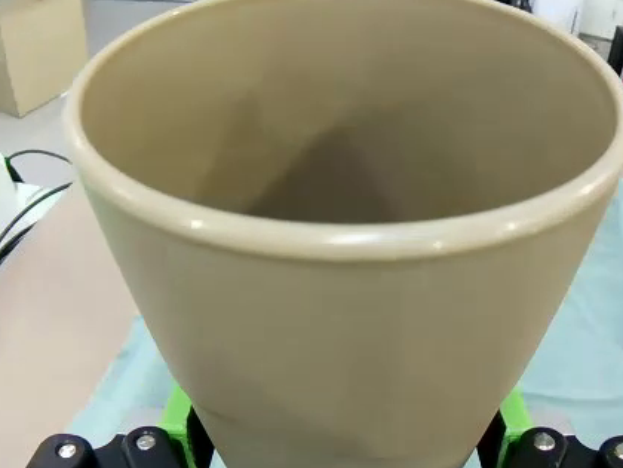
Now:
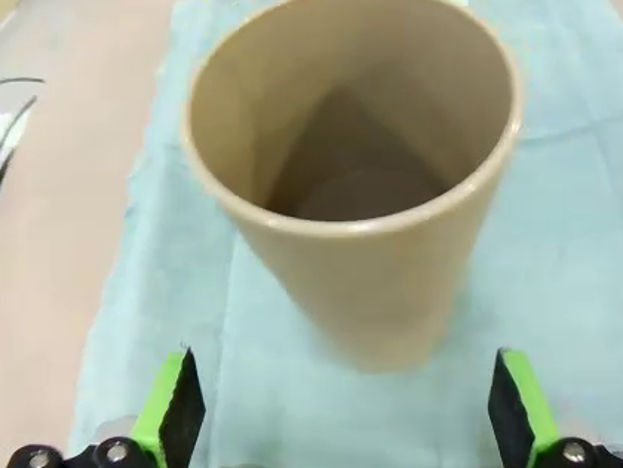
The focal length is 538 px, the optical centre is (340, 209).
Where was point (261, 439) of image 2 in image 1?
out of view
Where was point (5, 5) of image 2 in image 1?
[74, 74]
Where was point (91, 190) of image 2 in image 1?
[93, 313]
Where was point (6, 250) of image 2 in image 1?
out of view
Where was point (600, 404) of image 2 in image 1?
out of view
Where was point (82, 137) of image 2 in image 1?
[102, 250]
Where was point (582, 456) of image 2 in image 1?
on the gripper
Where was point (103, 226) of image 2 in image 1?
[94, 357]
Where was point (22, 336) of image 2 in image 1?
out of view
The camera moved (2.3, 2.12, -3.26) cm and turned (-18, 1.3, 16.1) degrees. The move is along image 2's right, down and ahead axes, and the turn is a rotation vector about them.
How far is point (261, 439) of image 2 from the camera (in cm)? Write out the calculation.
In image 1: out of view, so can't triangulate
Depth ~ 24.0 cm
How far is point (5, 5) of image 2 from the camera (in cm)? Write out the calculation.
In image 1: (74, 74)
Lens distortion: too large to triangulate
Depth ~ 216.7 cm
